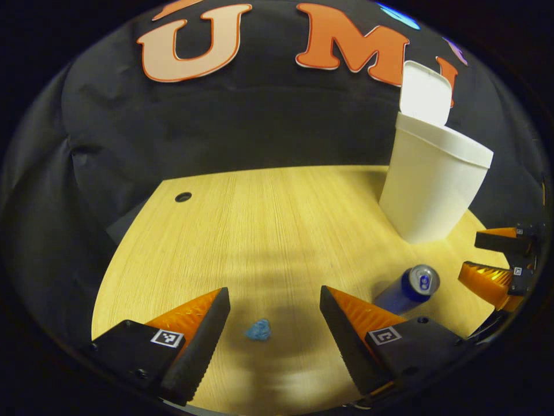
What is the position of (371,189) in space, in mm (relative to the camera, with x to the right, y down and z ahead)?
(252, -58, 443)

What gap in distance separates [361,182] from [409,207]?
0.677 ft

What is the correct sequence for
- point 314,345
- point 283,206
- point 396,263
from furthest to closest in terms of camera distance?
point 283,206, point 396,263, point 314,345

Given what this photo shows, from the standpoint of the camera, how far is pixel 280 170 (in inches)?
19.90

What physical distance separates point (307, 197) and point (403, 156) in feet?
0.74

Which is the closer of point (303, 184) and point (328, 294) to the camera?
point (328, 294)

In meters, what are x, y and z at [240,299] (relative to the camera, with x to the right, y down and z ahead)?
(-0.049, 0.139, 0.217)

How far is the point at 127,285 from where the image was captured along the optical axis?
208 mm

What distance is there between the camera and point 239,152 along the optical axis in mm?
466

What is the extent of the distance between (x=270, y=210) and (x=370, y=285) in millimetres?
243

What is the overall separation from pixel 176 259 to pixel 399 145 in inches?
18.01

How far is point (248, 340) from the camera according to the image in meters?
0.17

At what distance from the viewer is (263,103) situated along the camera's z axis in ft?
1.23

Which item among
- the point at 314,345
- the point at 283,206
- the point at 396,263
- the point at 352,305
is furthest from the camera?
the point at 283,206

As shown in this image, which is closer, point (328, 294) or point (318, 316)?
point (328, 294)

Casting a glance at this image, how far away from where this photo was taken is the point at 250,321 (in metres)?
0.19

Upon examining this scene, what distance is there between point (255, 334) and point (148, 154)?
1.735ft

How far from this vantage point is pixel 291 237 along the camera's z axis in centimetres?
30.9

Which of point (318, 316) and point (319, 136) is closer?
point (318, 316)

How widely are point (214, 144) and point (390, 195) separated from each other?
44.0 centimetres

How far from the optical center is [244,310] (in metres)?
0.20

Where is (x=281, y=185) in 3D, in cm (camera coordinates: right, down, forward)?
(1.2, -6.0, 43.7)

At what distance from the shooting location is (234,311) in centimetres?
20.1
